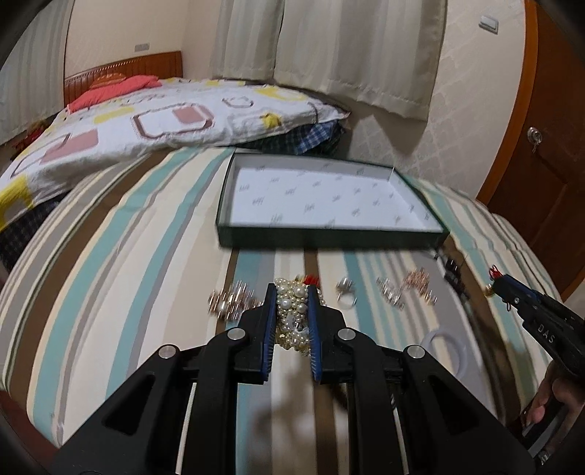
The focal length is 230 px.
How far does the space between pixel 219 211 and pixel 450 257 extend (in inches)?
13.63

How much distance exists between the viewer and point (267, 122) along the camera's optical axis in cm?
72.1

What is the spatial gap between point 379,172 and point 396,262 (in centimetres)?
24.1

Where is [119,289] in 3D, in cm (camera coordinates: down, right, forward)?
(5.7, -18.3, 18.1)

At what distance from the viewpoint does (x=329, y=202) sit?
0.352 m

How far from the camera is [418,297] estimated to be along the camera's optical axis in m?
0.233

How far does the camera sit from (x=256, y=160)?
396 mm

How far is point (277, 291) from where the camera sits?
0.124m

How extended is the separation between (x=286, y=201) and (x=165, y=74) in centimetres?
260.1

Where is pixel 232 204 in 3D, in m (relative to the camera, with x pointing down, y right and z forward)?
(-0.046, -0.087, 0.315)

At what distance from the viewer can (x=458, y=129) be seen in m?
0.659

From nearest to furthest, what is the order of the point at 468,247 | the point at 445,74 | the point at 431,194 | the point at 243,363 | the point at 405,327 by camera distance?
the point at 243,363 → the point at 405,327 → the point at 468,247 → the point at 431,194 → the point at 445,74

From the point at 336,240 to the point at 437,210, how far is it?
0.287 m

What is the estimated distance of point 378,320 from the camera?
206 mm

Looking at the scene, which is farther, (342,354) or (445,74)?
(445,74)

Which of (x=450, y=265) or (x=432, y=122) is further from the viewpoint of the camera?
(x=432, y=122)

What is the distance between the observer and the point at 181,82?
61.82 inches

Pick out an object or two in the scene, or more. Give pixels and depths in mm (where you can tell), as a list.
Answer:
- striped bed (109,274): 191 mm
- green box (329,233): 255 mm
- pearl bracelet (292,310)
